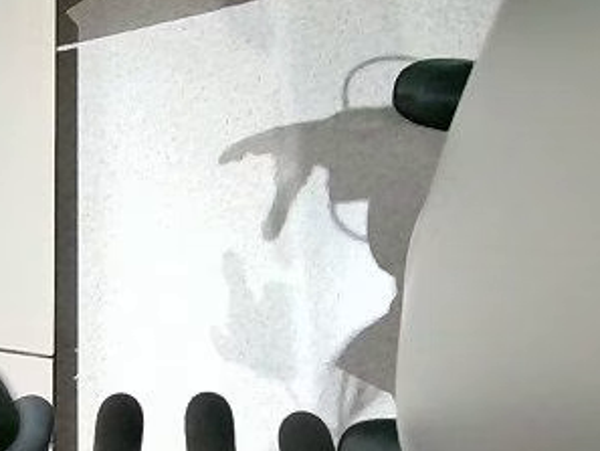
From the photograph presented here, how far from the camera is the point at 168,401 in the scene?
65.5 cm

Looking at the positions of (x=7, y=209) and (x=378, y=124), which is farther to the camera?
(x=378, y=124)

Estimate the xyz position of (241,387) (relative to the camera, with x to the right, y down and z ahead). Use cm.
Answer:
(-6.0, 17.0, 66.5)

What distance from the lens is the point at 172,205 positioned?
724 millimetres

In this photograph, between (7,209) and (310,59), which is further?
(310,59)

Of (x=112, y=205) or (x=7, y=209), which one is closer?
(x=7, y=209)

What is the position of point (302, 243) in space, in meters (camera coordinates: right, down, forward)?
(0.001, 0.019, 0.710)

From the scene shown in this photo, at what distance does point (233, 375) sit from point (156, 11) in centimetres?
45.3

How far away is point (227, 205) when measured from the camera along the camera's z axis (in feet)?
2.374

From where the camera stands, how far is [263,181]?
731 mm

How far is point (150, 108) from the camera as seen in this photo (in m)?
0.761

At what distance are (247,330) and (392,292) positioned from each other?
152mm

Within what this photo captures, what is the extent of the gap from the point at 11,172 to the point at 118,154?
0.197 metres

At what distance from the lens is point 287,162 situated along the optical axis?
737mm

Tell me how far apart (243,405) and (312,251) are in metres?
0.180

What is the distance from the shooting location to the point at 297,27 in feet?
2.564

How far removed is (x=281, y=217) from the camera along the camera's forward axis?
2.358 feet

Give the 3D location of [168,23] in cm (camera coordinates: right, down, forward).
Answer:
(-16.1, -24.5, 79.0)

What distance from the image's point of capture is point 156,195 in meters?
0.728

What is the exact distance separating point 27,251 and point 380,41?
0.451 m

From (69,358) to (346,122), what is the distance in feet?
1.319
